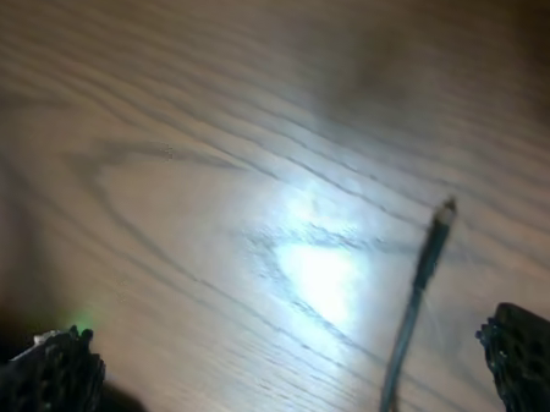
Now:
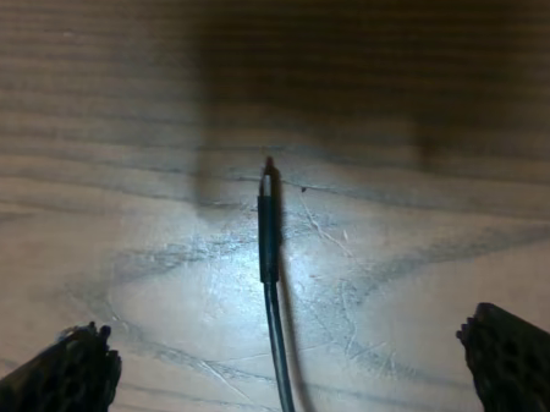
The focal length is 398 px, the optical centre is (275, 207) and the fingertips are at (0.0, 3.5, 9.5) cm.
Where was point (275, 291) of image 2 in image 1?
[420, 298]
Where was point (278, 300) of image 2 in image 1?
[418, 306]
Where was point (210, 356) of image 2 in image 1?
[333, 320]
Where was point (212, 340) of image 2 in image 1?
[340, 309]
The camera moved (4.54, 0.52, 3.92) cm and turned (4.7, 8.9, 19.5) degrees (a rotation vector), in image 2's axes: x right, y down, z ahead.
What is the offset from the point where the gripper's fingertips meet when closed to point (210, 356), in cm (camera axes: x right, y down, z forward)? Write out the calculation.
Same point in image 1: (333, 320)
Lens distortion: small
Corrected for the turn = (333, 320) rotated by (-4.7, -8.9, -19.5) degrees = (313, 337)
Shift in x = 313 - 210 = 103 px
Pixels from centre = 313 - 275 = 38 px
Depth = (focal length * move right - pixels from centre * move ahead) / shift = (398 * 4.54 - 38 * 3.92) / 103 = (1806.92 - 148.96) / 103 = 1657.96 / 103 = 16.1 cm
Right of the camera = (x - centre x) * depth / focal length = (210 - 275) * 16.1 / 398 = -2.6 cm
Down from the camera = (y - centre y) * depth / focal length = (356 - 207) * 16.1 / 398 = 6.0 cm
From the fingertips = (right, down, depth) - fingertips = (-2.6, 6.0, 16.1) - (0.0, 3.5, 9.5) = (-2.6, 2.5, 6.6) cm
If I closed now, would that point be between the fingertips? no
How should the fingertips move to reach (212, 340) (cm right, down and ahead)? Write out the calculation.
Same point in image 1: (340, 309)
Lens distortion: small
Corrected for the turn = (340, 309) rotated by (-4.7, -8.9, -19.5) degrees = (315, 324)
Shift in x = 315 - 212 = 103 px
Pixels from centre = 315 - 275 = 40 px
Depth = (focal length * move right - pixels from centre * move ahead) / shift = (398 * 4.54 - 40 * 3.92) / 103 = (1806.92 - 156.8) / 103 = 1650.12 / 103 = 16.0 cm
Right of the camera = (x - centre x) * depth / focal length = (212 - 275) * 16.0 / 398 = -2.5 cm
Down from the camera = (y - centre y) * depth / focal length = (340 - 207) * 16.0 / 398 = 5.3 cm
From the fingertips = (right, down, depth) - fingertips = (-2.5, 5.3, 16.0) - (0.0, 3.5, 9.5) = (-2.5, 1.8, 6.5) cm
If I closed now, would that point be between the fingertips? no
